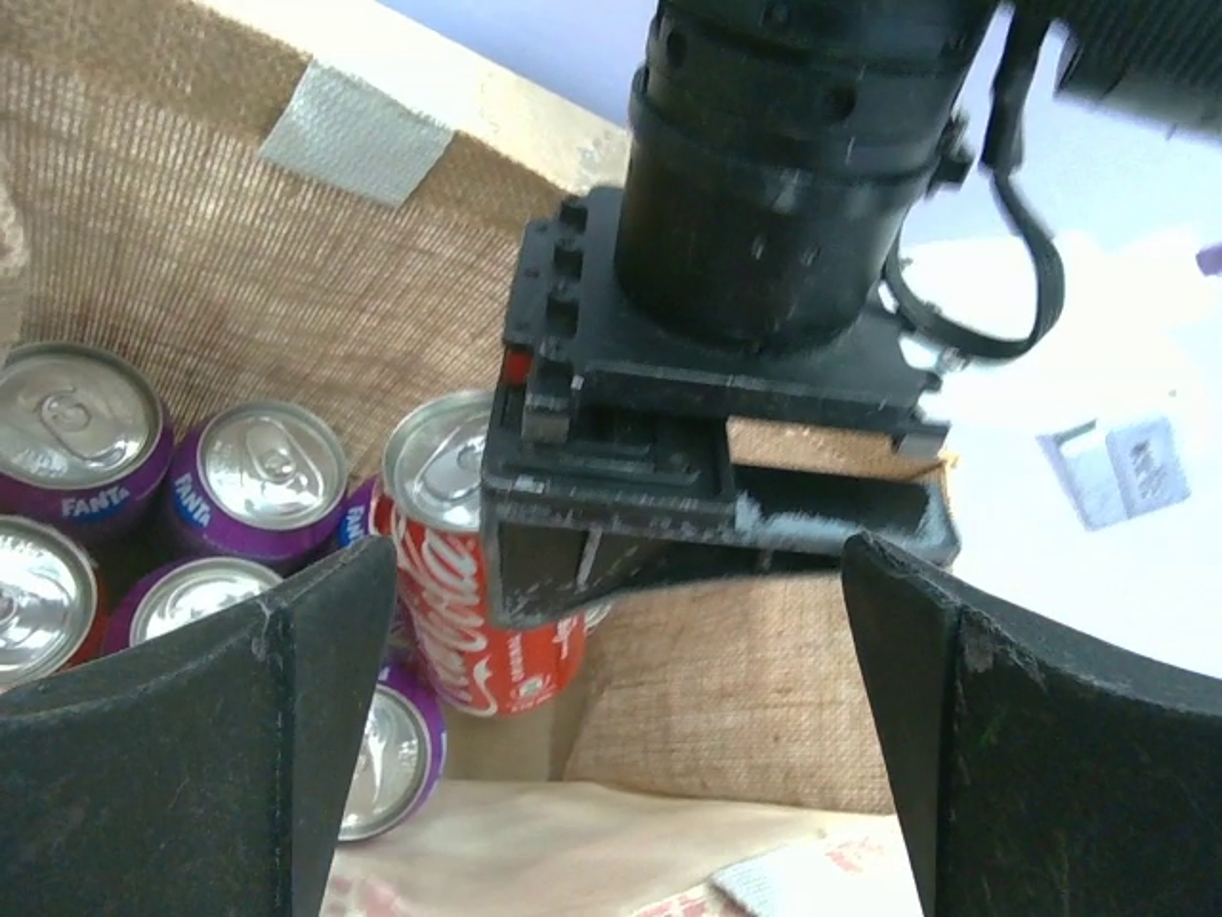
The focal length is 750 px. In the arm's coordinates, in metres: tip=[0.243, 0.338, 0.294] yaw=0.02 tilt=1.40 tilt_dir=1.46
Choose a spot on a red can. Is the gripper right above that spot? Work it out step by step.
Red can: pixel (485, 669)
Going straight down, the gripper lands at: (617, 548)
Error right in the picture ~ 0.029 m (as if seen from straight overhead; perspective puts the point's pixel left of the landing spot)
Error up in the picture ~ -0.003 m
Picture right, in the arm's axes = (cos(yaw), sin(yaw)) = (cos(0.02), sin(0.02)) = (1.000, 0.020)
Picture up, in the arm's axes = (-sin(yaw), cos(yaw)) = (-0.020, 1.000)
Move = error right * picture right + error up * picture up = 0.029 * (1.000, 0.020) + (-0.003) * (-0.020, 1.000) = (0.029, -0.002) m
Goal = tip + move = (0.243, 0.338) + (0.029, -0.002) = (0.272, 0.336) m
Distance to move = sqrt(0.029**2 + (-0.002)**2) = 0.029 m
Lined up (within 0.02 m)? 0.029 >= 0.02, so no
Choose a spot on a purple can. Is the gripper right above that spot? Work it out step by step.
Purple can: pixel (86, 434)
Going straight down, the gripper lands at: (617, 548)
Error right in the picture ~ -0.100 m
Error up in the picture ~ 0.070 m
Picture right, in the arm's axes = (cos(yaw), sin(yaw)) = (cos(0.02), sin(0.02)) = (1.000, 0.020)
Picture up, in the arm's axes = (-sin(yaw), cos(yaw)) = (-0.020, 1.000)
Move = error right * picture right + error up * picture up = -0.100 * (1.000, 0.020) + 0.070 * (-0.020, 1.000) = (-0.101, 0.068) m
Goal = tip + move = (0.243, 0.338) + (-0.101, 0.068) = (0.142, 0.406) m
Distance to move = sqrt((-0.101)**2 + 0.068**2) = 0.122 m
Lined up (within 0.02 m)? 0.122 >= 0.02, so no
